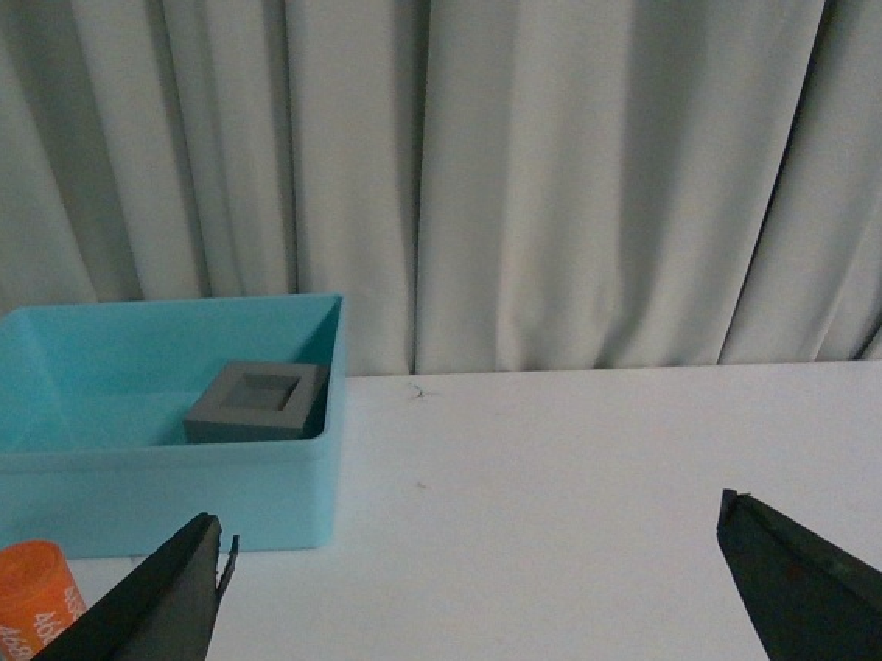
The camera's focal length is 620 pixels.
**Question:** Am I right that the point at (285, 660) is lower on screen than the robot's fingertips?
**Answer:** Yes

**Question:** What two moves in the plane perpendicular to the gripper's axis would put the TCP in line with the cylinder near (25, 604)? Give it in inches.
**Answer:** Left 7.9 in; down 7.5 in

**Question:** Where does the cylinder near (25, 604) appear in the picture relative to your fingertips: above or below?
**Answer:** Below

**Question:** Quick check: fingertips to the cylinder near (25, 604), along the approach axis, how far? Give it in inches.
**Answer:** 5.6 in

